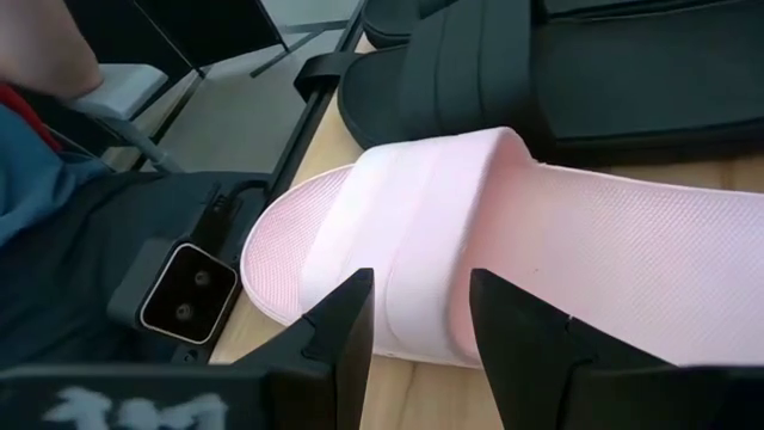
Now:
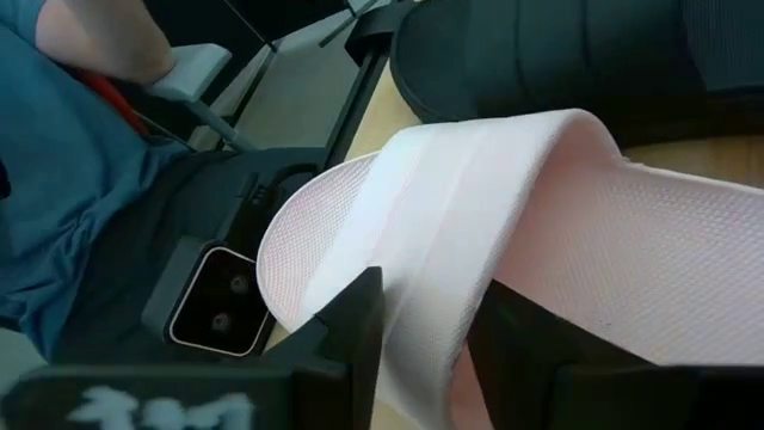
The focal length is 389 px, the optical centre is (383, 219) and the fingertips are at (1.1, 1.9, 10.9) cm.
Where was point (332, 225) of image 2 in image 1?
[312, 228]
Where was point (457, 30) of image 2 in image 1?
[392, 79]
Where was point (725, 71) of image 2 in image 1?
[564, 124]
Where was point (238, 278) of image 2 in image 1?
[201, 274]
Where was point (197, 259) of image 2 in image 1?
[167, 254]
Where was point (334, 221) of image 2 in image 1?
[314, 224]
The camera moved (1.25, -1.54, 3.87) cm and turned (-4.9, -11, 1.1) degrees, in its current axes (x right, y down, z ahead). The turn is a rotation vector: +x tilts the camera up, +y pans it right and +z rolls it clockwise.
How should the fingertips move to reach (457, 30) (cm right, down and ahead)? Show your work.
Same point in image 1: (392, 79)
Lens distortion: small, but the point shifts too little to triangulate reliably
Depth by eye ≈ 17.8 cm
Right of the camera = (x - centre x) · depth / focal length = (457 - 383) · 17.8 / 389 = 3.4 cm
Down from the camera = (y - centre y) · depth / focal length = (30 - 219) · 17.8 / 389 = -8.6 cm
Offset = (right, down, depth) - fingertips = (3.4, -8.6, 17.8) - (1.1, 1.9, 10.9) = (2.3, -10.5, 6.9) cm
Between the fingers? no
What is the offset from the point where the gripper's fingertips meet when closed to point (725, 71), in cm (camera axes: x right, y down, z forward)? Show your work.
Same point in image 1: (564, 124)
Lens distortion: small
Corrected for the turn = (564, 124) rotated by (4.9, 11, -1.1) degrees = (669, 69)
Parallax in x = 669 - 725 = -56 px
Pixels from centre = 669 - 383 = 286 px
Depth = (focal length · move right - pixels from centre · move ahead) / parallax = (389 · 1.25 - 286 · 3.87) / (-56) = (486.25 - 1106.82) / (-56) = -620.57 / (-56) = 11.1 cm
Right of the camera ≈ 9.9 cm
Down from the camera ≈ -4.3 cm
Offset = (right, down, depth) - fingertips = (9.9, -4.3, 11.1) - (1.1, 1.9, 10.9) = (8.8, -6.2, 0.2) cm
Between the fingers? no
